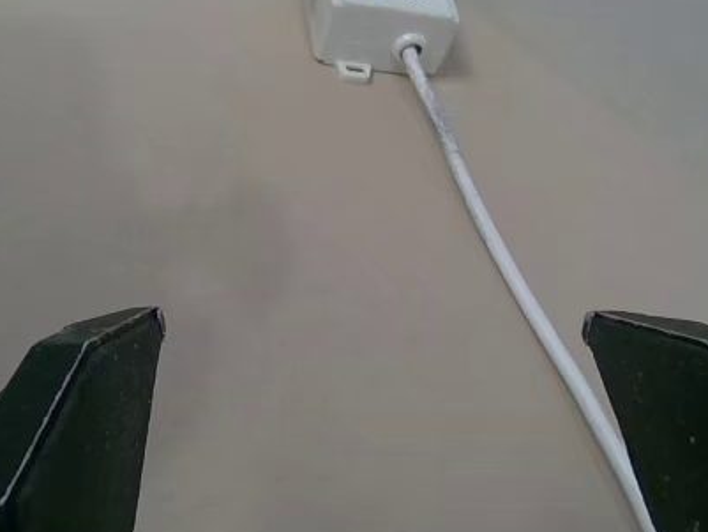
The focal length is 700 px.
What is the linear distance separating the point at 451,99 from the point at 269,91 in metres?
0.085

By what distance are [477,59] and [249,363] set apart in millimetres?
202

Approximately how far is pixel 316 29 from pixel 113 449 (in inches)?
10.41

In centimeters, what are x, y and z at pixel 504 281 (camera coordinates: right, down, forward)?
(6.2, 0.7, 29.1)

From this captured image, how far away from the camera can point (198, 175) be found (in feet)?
0.881

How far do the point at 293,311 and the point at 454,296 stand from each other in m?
0.068

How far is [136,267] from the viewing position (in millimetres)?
238

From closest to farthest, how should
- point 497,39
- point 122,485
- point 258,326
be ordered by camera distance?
point 122,485, point 258,326, point 497,39

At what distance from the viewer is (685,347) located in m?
0.080

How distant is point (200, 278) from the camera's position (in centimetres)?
24.4

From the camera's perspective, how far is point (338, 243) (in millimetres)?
273

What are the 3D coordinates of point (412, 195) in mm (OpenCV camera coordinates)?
(25, -30, 301)

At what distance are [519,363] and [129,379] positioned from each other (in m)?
0.207

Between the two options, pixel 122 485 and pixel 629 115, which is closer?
pixel 122 485

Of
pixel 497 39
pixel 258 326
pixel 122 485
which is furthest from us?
pixel 497 39

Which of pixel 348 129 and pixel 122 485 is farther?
pixel 348 129

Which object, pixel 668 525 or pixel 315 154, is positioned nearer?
pixel 668 525

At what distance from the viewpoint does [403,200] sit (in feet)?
0.975

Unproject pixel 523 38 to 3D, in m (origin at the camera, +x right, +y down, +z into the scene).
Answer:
(0.090, -0.121, 0.373)

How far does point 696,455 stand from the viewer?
0.080m

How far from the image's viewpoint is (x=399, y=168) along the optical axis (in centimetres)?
30.7

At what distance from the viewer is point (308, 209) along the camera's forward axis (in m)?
0.278

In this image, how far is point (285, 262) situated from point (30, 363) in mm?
189
